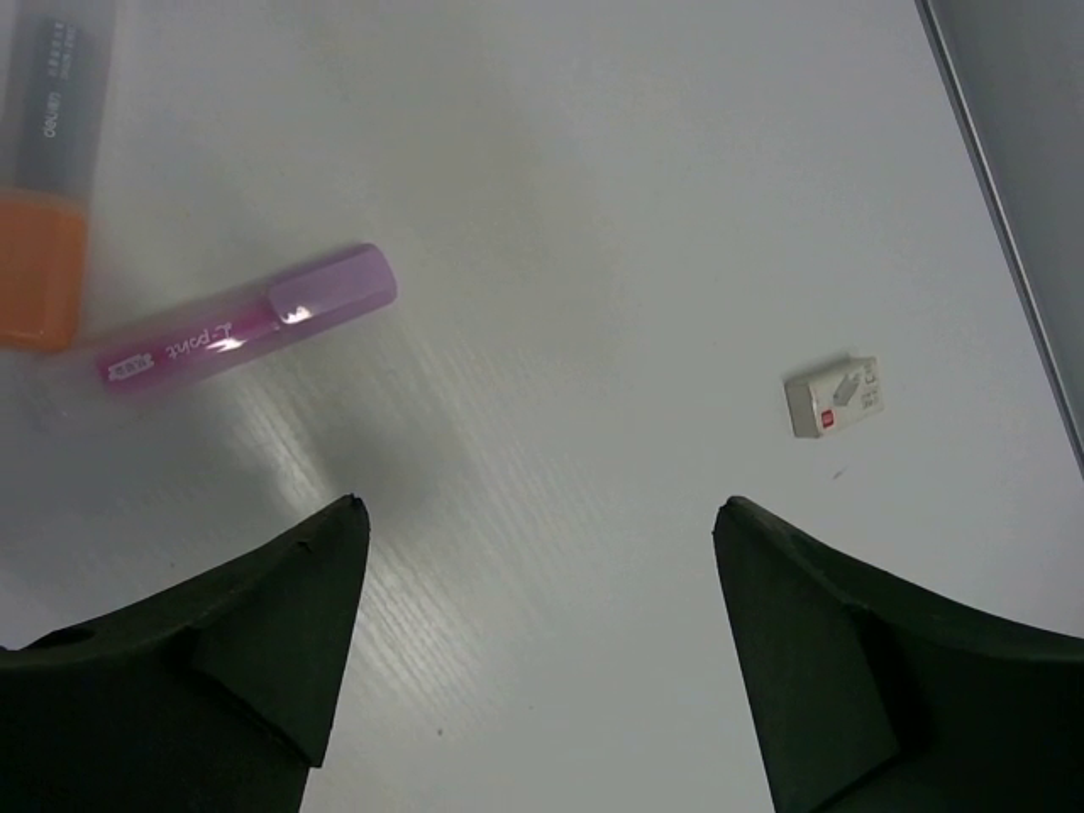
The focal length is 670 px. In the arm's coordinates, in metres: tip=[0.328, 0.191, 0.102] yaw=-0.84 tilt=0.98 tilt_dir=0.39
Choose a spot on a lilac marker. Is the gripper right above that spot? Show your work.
Lilac marker: pixel (193, 342)
Going straight down, the gripper lands at: (406, 485)
Gap right in the picture ≈ -0.073 m
Gap up in the picture ≈ 0.048 m
Picture right, in the arm's axes = (cos(yaw), sin(yaw)) = (cos(-0.84), sin(-0.84)) = (0.667, -0.745)
Picture up, in the arm's axes = (-sin(yaw), cos(yaw)) = (0.745, 0.667)
Move = gap right × picture right + gap up × picture up = -0.073 × (0.667, -0.745) + 0.048 × (0.745, 0.667) = (-0.013, 0.086) m
New position = tip + move = (0.328, 0.191) + (-0.013, 0.086) = (0.315, 0.277) m
Distance to move = √((-0.013)² + 0.086²) = 0.087 m
Lined up (within 0.02 m)? 0.087 ≥ 0.02, so no
